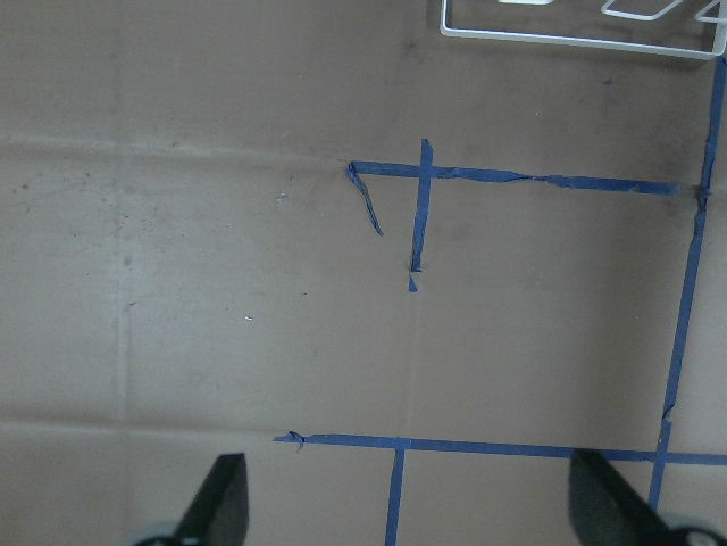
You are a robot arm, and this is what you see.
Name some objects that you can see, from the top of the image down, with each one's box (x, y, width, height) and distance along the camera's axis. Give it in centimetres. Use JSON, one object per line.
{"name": "blue tape", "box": [410, 139, 24, 134], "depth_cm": 44.0}
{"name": "blue tape", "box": [346, 160, 333, 75], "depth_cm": 44.1}
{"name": "blue tape", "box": [385, 449, 21, 97], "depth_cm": 48.2}
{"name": "blue tape", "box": [667, 453, 60, 13], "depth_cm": 48.7}

